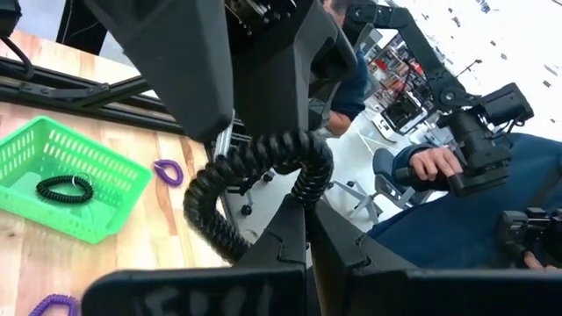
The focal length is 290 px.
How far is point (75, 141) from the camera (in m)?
0.370
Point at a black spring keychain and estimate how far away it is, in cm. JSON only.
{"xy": [47, 193], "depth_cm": 34.7}
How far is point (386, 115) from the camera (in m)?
4.156
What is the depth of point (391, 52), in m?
3.952
